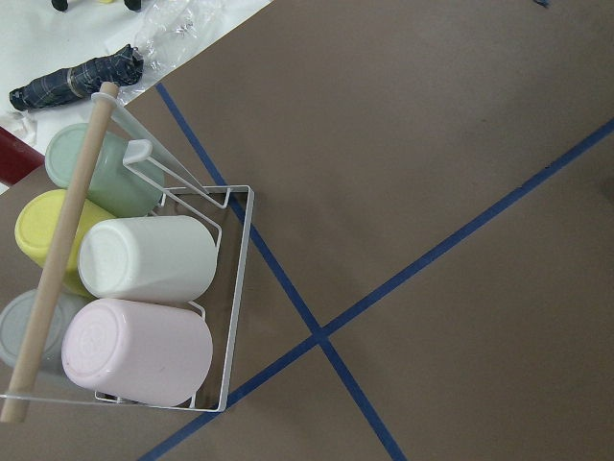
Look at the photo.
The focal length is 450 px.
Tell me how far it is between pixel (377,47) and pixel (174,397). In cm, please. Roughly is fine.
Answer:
43 centimetres
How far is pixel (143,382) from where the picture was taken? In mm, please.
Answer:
296 millimetres
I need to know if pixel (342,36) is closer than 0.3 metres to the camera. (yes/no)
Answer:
no
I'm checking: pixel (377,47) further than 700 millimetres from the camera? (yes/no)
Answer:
no
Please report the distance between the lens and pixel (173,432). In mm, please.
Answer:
416 millimetres
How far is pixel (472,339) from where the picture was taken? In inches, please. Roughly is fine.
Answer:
15 inches
